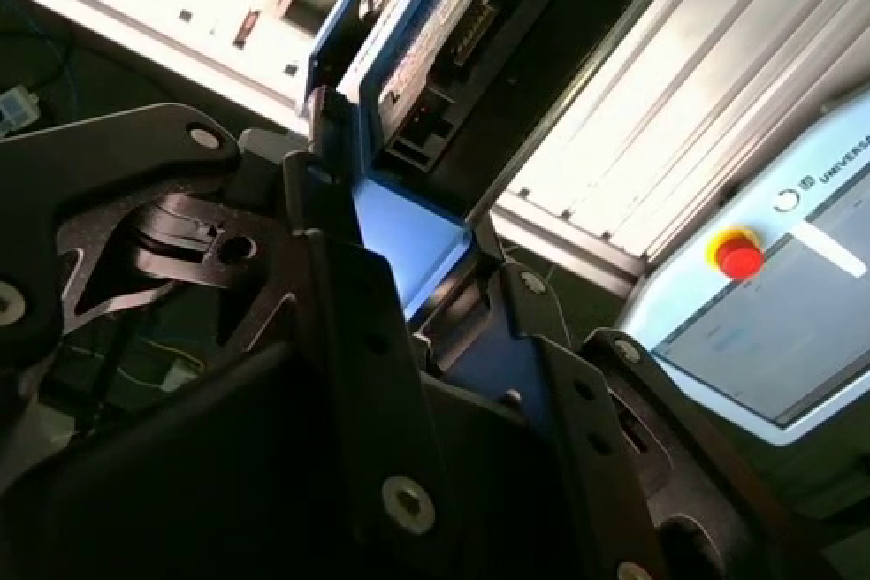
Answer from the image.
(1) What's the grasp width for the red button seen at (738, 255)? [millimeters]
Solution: 31 millimeters
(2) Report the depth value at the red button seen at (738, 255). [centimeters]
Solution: 49.0 centimeters
